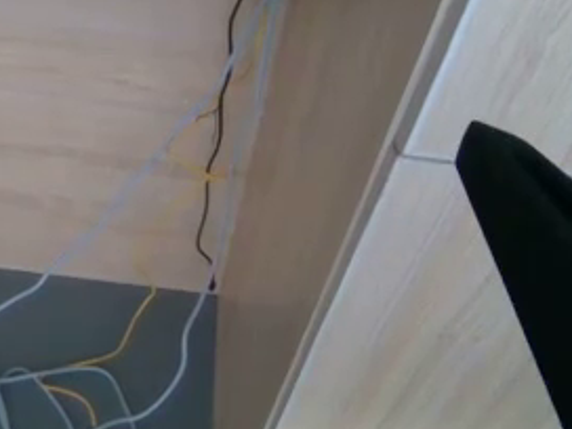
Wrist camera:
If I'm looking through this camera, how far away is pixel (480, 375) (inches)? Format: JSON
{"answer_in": 25.5}
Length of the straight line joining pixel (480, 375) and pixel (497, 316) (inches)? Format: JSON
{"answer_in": 3.3}
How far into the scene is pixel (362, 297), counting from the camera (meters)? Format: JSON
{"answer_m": 0.565}
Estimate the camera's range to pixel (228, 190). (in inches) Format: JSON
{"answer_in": 43.9}
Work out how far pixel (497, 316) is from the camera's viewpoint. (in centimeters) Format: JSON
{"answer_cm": 58.6}
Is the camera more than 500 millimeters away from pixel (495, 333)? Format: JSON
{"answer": true}
